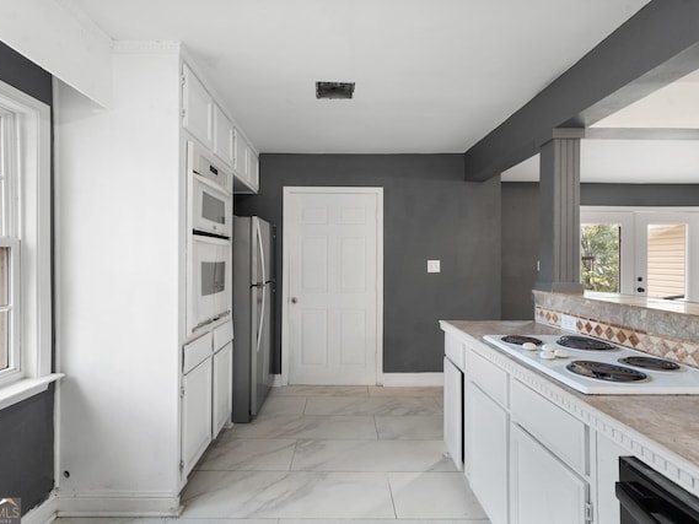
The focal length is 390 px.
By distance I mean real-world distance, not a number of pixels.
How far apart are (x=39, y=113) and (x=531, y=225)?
4.97 metres

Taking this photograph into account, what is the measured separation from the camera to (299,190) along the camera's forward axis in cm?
396

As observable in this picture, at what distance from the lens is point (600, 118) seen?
2186mm

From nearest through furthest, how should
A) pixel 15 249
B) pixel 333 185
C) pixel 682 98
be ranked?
1. pixel 15 249
2. pixel 682 98
3. pixel 333 185

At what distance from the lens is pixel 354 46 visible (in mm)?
1969

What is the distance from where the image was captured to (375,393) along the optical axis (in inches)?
148

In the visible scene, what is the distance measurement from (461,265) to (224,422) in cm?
266

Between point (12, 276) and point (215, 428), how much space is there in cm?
145

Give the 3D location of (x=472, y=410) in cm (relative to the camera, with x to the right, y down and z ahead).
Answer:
(63, 77, 204)

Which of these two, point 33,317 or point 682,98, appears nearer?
point 33,317

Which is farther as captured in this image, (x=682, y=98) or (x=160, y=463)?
(x=682, y=98)

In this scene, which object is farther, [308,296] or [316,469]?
[308,296]

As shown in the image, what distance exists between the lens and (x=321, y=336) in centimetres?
401

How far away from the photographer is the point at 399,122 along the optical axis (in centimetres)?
309

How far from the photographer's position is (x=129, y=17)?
171 cm

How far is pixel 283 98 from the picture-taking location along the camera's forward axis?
2.60 metres

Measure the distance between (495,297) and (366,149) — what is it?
2.00 metres

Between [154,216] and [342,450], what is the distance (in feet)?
6.24

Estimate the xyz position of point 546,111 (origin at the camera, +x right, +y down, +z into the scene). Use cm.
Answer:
(121, -93, 246)

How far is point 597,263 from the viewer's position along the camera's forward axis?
517 centimetres

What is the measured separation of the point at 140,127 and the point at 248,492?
2.03m

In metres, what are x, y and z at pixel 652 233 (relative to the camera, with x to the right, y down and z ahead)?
(3.94, -0.37, 5.24)

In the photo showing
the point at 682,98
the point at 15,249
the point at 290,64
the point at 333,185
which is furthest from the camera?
the point at 333,185
